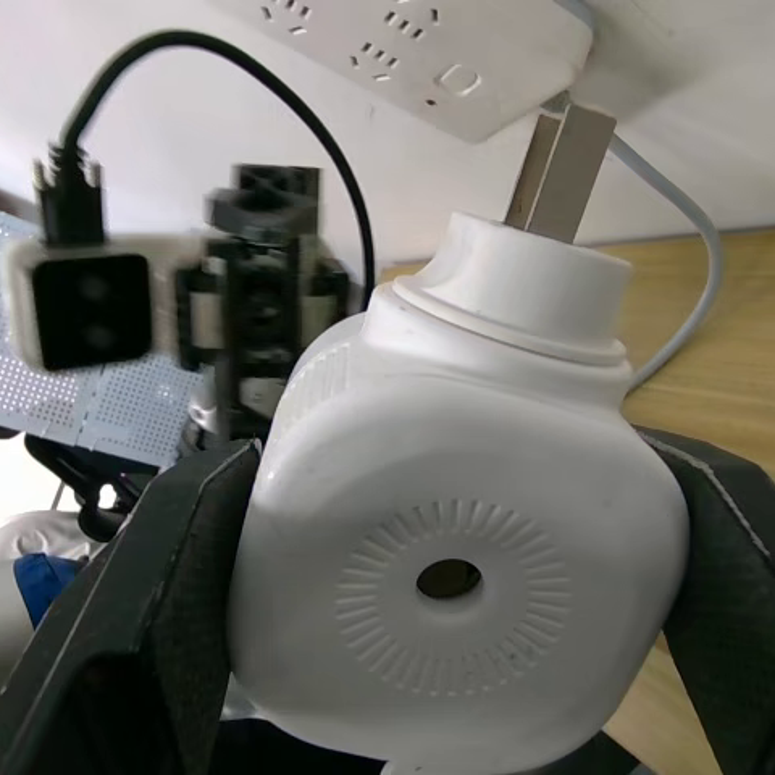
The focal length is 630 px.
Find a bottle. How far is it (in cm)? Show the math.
Pixel: (460, 557)
Edges: (267, 445), (684, 562)
Size in the image = √((684 − 267)² + (562 − 445)²) = 433 px
Physical size ≈ 5.4 cm
Distance from the camera = focal length × physical size / size in the image = 630 × 5.4 / 433 = 7.9 cm
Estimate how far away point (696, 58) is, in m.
0.243
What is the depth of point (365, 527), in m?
0.076
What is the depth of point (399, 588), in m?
0.080
